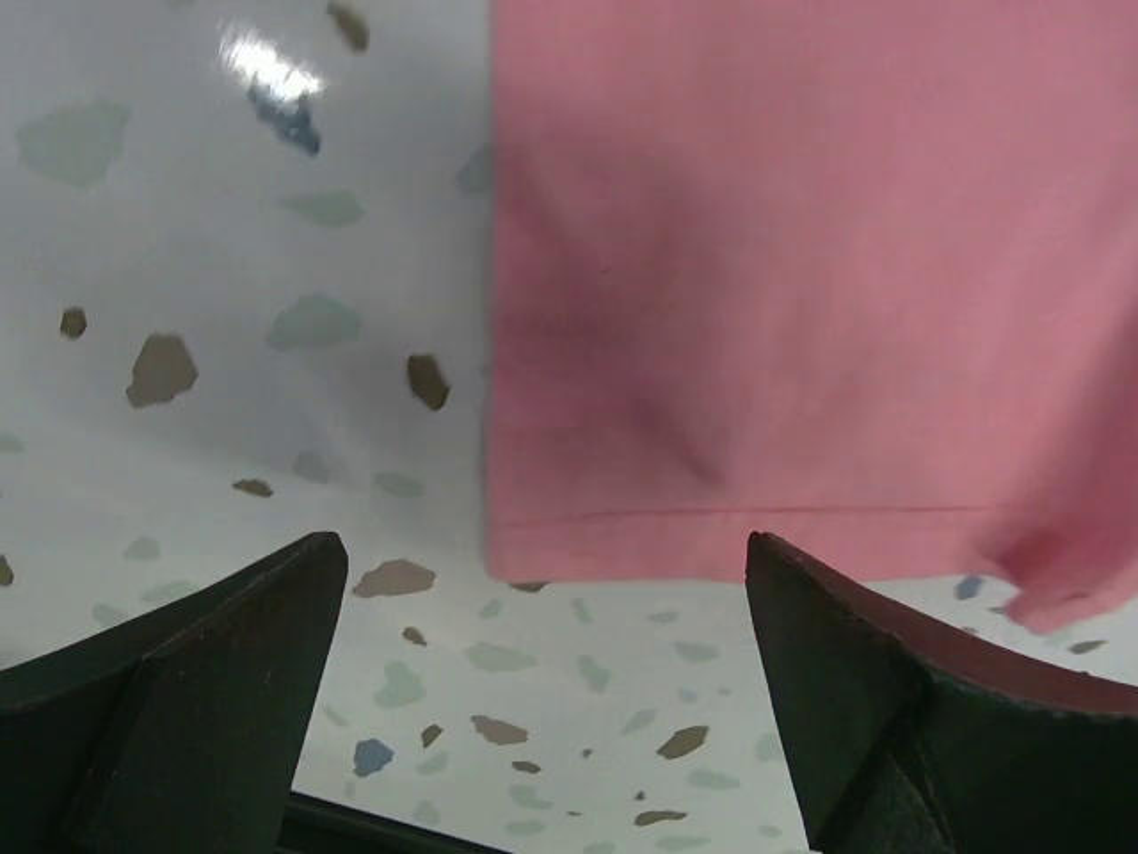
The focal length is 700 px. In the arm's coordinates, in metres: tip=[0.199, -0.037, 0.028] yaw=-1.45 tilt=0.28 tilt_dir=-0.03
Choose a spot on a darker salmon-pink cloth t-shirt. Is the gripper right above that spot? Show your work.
Darker salmon-pink cloth t-shirt: at (815, 241)
Going straight down, the gripper lands at: (541, 485)
Gap right in the image ≈ 0.055 m
Gap up in the image ≈ 0.060 m
Image right, in the arm's axes = (cos(yaw), sin(yaw)) = (cos(-1.45), sin(-1.45)) = (0.121, -0.993)
Image up, in the arm's axes = (-sin(yaw), cos(yaw)) = (0.993, 0.121)
Move = gap right × image right + gap up × image up = 0.055 × (0.121, -0.993) + 0.060 × (0.993, 0.121) = (0.066, -0.047) m
New position = tip + move = (0.199, -0.037) + (0.066, -0.047) = (0.265, -0.084) m
Distance to move = √(0.066² + (-0.047)²) = 0.081 m
Lined up (within 0.02 m)? 0.081 ≥ 0.02, so no
